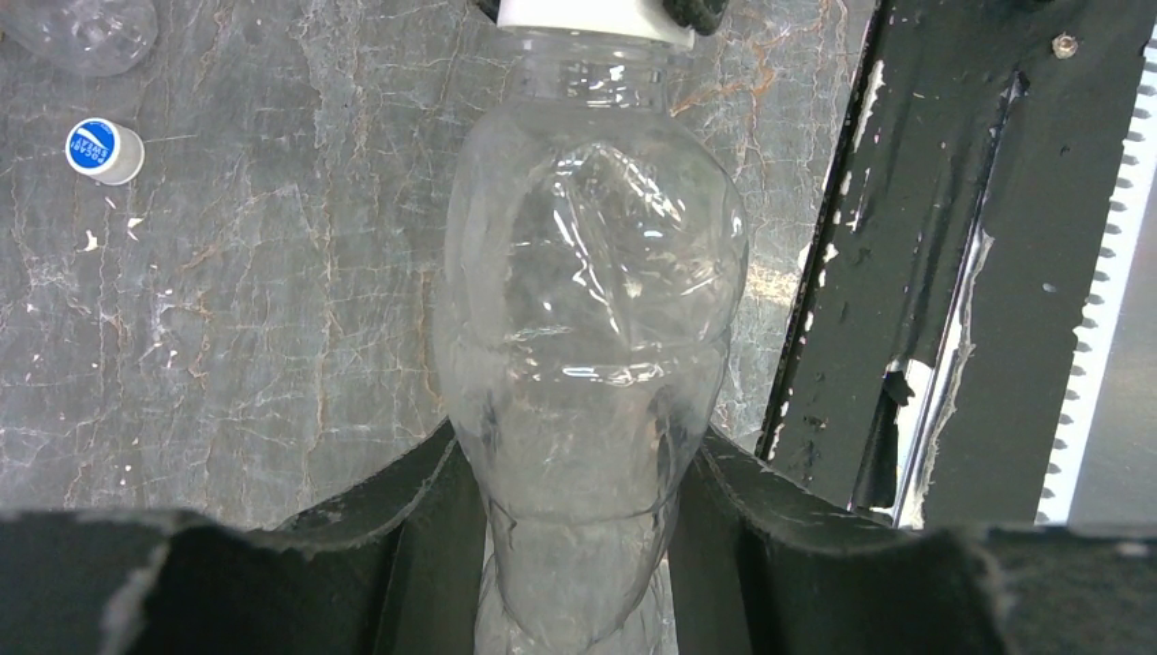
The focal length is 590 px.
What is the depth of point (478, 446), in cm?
9.1
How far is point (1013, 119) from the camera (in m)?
0.265
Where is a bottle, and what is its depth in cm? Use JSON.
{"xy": [596, 225], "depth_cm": 8.5}
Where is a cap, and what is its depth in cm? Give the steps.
Pixel: (103, 146)
Edges: (94, 178), (115, 124)
Size in pixels = √((115 − 94)² + (178 − 124)²) = 58 px
Physical size ≈ 2.8 cm
Distance = focal length × physical size ÷ size in pixels = 590 × 2.8 ÷ 58 = 28.5 cm
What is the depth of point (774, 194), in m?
0.274
